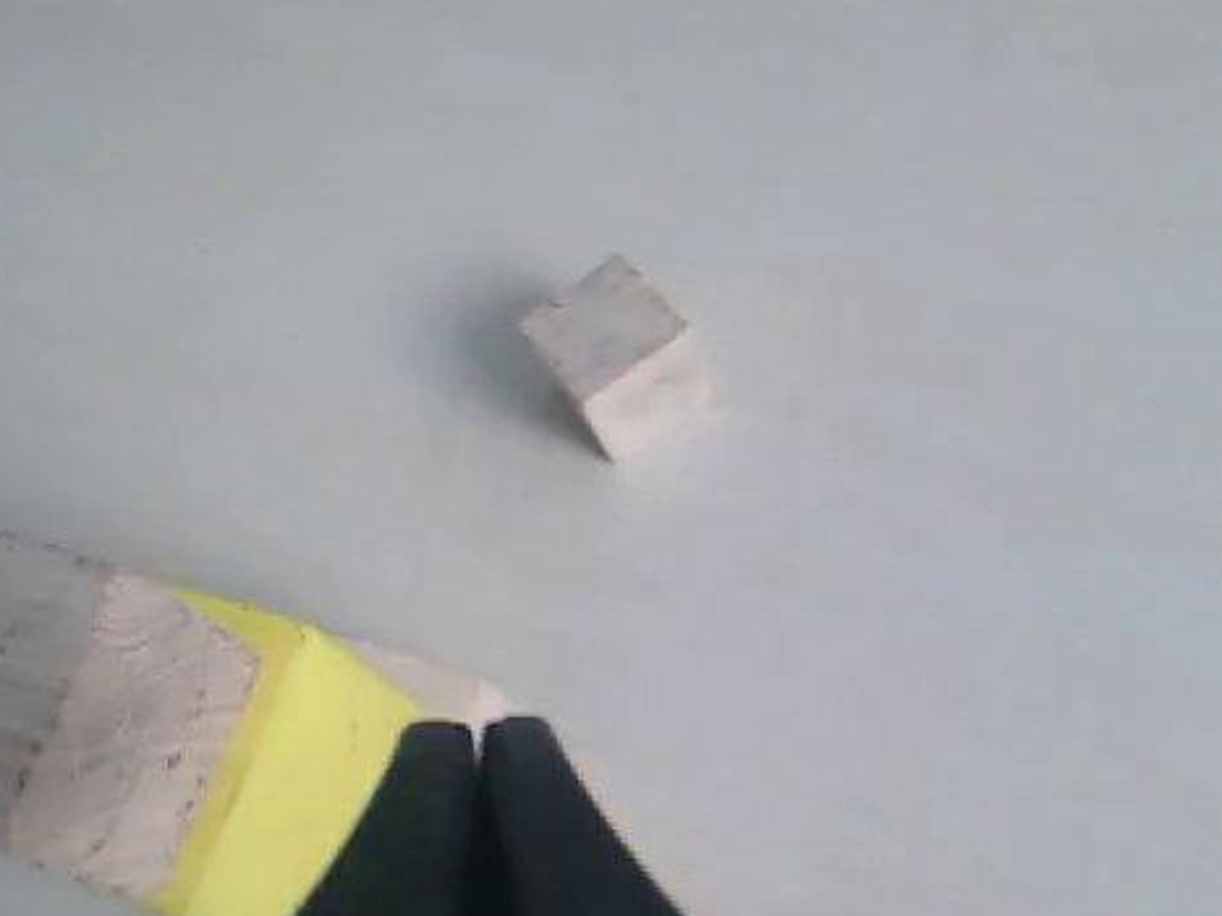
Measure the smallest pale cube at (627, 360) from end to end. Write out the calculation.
True span: about 5.4 cm
Endpoints: (575, 284), (673, 427)
Span in the image = sqrt((673 - 575)^2 + (427 - 284)^2) = 173 px
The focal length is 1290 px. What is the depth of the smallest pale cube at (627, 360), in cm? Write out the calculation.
Distance from the camera = focal length * true span / span in the image = 1290 * 5.4 / 173 = 40.3 cm
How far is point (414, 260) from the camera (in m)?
0.476
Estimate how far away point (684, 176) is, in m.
0.447
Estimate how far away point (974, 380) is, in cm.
37.4
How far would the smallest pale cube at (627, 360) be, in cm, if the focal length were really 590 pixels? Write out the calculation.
Distance from the camera = focal length * true span / span in the image = 590 * 5.4 / 173 = 18.4 cm
